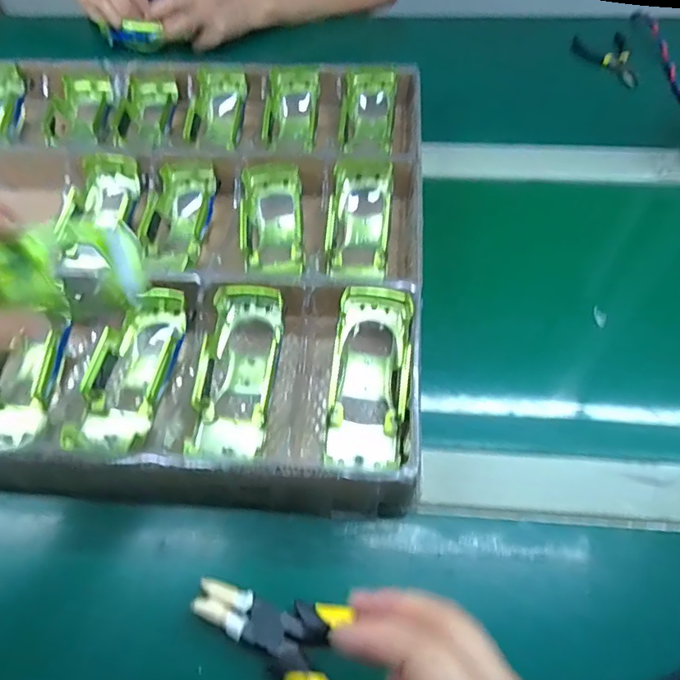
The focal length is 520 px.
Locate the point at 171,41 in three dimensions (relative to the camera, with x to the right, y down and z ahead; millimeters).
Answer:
(-211, -374, 650)

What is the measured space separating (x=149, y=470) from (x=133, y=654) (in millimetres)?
108

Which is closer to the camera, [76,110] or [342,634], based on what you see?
[342,634]

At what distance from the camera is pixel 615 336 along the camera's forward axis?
0.697 metres

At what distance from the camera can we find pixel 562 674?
29.2 cm

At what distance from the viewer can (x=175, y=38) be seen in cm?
64.6

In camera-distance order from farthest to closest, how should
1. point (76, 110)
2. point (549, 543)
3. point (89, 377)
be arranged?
1. point (76, 110)
2. point (89, 377)
3. point (549, 543)

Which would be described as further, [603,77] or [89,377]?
[603,77]

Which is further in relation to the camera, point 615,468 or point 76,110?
point 76,110

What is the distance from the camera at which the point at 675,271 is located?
23.79 inches

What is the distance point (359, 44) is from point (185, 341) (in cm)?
50.1

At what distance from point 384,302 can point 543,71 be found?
1.422 ft

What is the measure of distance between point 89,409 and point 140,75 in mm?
399

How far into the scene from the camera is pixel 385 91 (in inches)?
21.49

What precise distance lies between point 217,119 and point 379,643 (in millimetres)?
520

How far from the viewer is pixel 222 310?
1.301 feet

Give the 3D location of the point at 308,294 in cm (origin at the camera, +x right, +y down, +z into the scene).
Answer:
(-2.3, -3.4, 38.5)

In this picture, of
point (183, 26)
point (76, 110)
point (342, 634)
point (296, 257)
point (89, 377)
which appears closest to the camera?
point (342, 634)

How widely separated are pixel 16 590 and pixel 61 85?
19.74 inches

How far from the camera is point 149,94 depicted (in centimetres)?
57.9

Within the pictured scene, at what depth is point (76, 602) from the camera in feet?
1.350

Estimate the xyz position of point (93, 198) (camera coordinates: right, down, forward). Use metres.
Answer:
(-0.230, -0.132, 0.484)

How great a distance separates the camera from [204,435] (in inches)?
14.50
